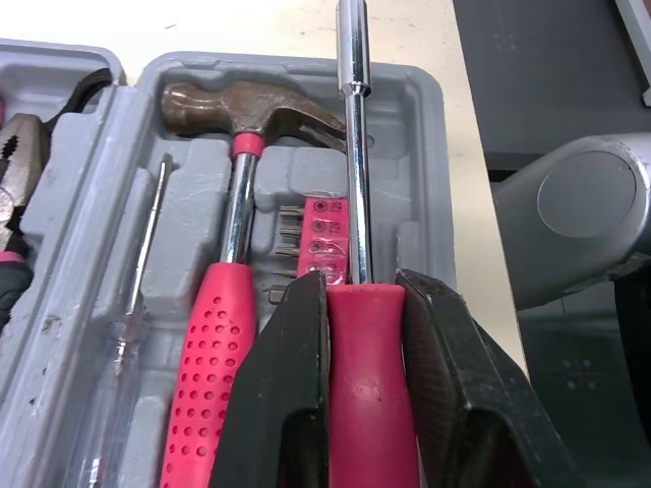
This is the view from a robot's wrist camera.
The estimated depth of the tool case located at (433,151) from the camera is 147 mm.
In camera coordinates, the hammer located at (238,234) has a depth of 136 mm.
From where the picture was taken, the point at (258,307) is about 131 mm away.
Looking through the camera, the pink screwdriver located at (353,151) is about 109 mm away.
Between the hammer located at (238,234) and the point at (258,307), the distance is 26 mm.
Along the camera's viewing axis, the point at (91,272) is 123 mm out.
